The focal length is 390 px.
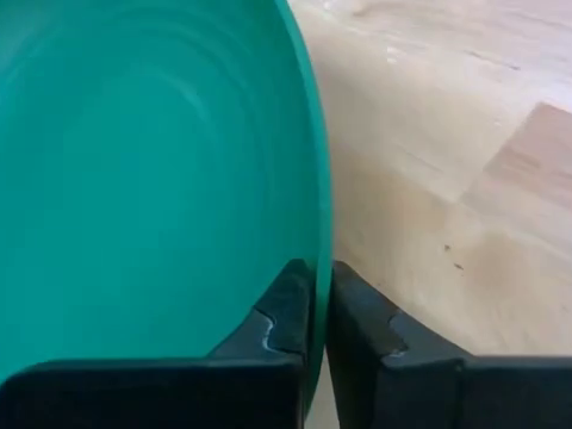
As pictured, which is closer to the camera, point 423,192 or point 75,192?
point 423,192

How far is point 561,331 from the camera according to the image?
9.6 centimetres

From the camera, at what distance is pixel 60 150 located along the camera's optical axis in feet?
0.620

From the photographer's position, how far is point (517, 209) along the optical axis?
11.1cm

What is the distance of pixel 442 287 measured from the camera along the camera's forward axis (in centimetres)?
11.3

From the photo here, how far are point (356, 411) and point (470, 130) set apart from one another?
0.097 m

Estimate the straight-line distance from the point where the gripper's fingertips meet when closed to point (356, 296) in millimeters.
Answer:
28

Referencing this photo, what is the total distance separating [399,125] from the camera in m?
0.140

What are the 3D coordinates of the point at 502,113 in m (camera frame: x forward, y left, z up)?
(0.124, -0.070, 0.033)

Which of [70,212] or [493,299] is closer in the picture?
[493,299]

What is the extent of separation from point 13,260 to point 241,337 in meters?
0.170

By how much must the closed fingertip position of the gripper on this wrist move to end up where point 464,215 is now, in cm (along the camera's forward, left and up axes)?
(0.8, -4.3, 1.7)

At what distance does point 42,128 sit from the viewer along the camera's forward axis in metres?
0.194

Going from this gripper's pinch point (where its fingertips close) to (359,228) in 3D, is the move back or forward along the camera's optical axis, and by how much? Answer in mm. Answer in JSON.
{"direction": "forward", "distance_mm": 23}

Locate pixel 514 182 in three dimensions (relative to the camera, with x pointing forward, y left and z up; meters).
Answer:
(0.114, -0.068, 0.009)

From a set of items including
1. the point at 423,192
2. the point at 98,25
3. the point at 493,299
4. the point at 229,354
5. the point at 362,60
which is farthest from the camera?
the point at 98,25

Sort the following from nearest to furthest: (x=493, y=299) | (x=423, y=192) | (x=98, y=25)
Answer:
(x=493, y=299), (x=423, y=192), (x=98, y=25)

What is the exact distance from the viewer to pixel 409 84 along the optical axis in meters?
0.145

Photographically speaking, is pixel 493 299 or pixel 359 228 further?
pixel 359 228

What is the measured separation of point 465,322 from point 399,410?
6.5 cm

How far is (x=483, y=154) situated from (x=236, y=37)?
10.0 centimetres

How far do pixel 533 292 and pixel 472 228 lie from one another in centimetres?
2.3

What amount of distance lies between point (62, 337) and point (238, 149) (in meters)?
0.112

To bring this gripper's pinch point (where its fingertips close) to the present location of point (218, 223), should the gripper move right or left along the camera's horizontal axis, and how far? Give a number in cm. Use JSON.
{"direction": "left", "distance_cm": 3.7}

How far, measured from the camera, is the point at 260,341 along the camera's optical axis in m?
0.063

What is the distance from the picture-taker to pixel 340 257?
0.132 metres

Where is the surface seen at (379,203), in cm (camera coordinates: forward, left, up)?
(13.2, -3.2, 0.4)
